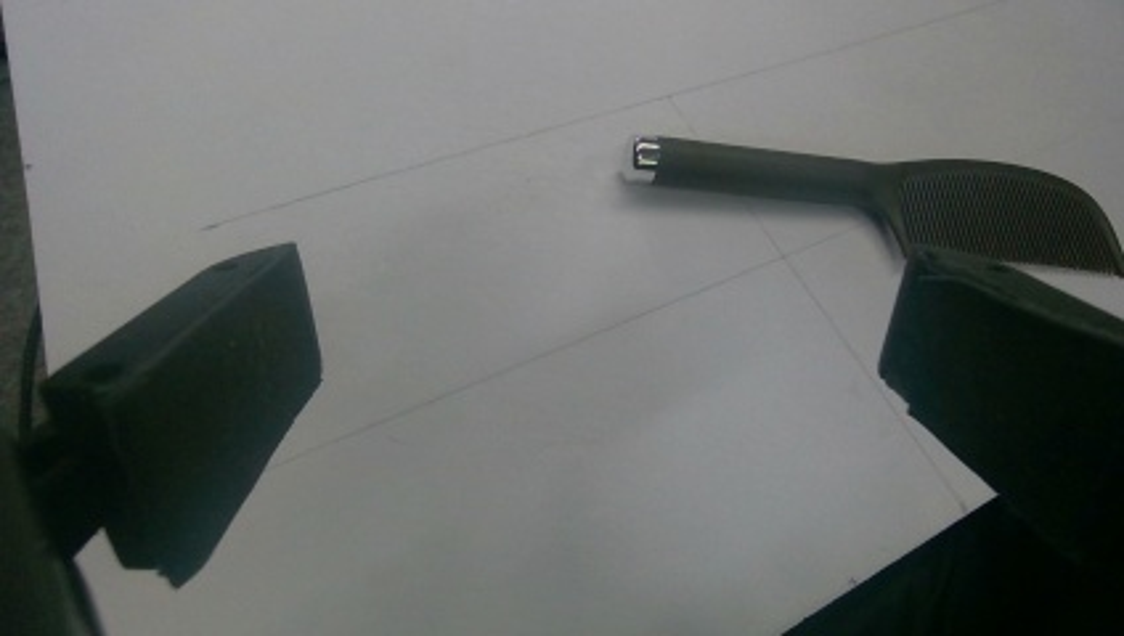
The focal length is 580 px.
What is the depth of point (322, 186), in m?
0.221
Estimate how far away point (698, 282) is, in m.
0.220
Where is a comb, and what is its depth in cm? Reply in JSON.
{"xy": [984, 208], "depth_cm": 24.4}
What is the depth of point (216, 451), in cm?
6.7
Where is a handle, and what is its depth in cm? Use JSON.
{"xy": [687, 165], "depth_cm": 22.5}
